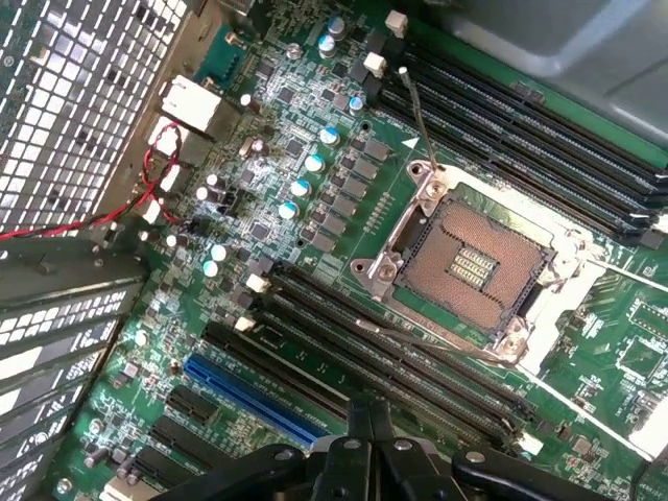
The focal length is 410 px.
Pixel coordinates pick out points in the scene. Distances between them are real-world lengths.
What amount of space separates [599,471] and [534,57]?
20.2 centimetres

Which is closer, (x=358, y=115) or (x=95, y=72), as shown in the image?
(x=95, y=72)

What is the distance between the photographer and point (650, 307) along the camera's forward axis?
0.195m

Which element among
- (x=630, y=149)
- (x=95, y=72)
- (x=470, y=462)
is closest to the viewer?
(x=470, y=462)

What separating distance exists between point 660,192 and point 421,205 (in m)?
0.105

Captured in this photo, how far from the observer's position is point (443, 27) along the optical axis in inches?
7.76

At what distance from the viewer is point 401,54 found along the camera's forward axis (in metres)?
0.185

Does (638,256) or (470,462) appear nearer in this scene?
(470,462)

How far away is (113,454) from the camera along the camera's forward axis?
227mm

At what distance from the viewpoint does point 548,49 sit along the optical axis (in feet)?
0.571

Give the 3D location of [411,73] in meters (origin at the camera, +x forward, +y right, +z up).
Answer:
(0.195, 0.037, 0.087)

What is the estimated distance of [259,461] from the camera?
3.78 inches

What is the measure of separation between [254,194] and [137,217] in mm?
63

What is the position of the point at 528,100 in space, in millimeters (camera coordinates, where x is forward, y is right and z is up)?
(191, 92, 72)

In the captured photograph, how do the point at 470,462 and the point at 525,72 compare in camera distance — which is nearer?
the point at 470,462

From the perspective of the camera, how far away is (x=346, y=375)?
19.9cm

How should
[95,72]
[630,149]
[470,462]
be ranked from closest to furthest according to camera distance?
1. [470,462]
2. [95,72]
3. [630,149]

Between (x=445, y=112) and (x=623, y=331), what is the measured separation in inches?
5.40

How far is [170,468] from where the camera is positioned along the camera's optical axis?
0.728ft

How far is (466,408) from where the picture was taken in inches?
8.13

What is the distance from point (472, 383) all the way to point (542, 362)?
0.036m

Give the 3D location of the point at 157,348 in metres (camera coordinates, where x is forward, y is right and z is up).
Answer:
(0.224, -0.096, -0.051)

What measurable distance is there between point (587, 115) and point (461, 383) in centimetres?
14.3
